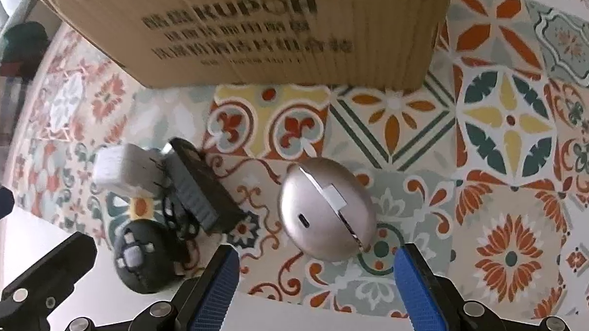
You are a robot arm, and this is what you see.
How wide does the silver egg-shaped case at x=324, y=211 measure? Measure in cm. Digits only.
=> 5.1
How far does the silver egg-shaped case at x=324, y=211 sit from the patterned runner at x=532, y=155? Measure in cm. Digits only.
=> 15.7
